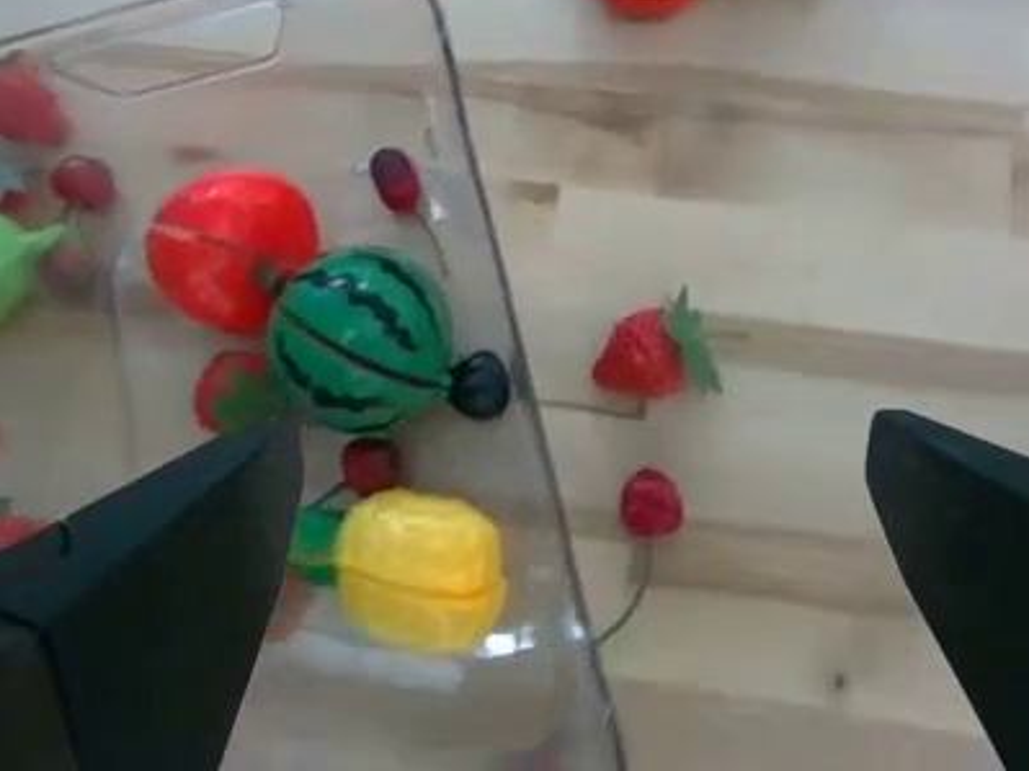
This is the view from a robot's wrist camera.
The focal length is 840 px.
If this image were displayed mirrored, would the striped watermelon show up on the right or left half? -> right
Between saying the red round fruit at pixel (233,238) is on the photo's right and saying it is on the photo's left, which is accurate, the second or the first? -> the second
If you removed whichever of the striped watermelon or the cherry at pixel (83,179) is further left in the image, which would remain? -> the striped watermelon
